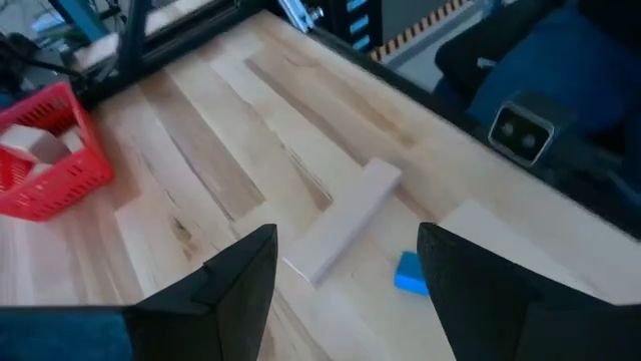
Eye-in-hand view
Question: How far vertically does the blue block at pixel [408, 276] sit from the gripper's forward line, in the gripper's own frame? Give it in m. A rough figure will do.
Answer: Down by 0.09 m

Question: Relative move from jaws to the plain light-wood rectangular block at pixel [316, 250]? Give it in m. A rough figure will do.
Answer: Left by 0.02 m, down by 0.08 m and forward by 0.13 m

Question: Left or right: which way must the jaws travel to line up with the blue block at pixel [408, 276]?
Answer: Right

Question: Are my finger tips less than 0.3 m off from the plain wood block at pixel [27, 141]? Write 1 for yes and 0 for no.
Answer: 0

Question: Find the distance between the blue block at pixel [408, 276] and the camera. Give it in m. A rough figure will do.
Answer: 0.23 m

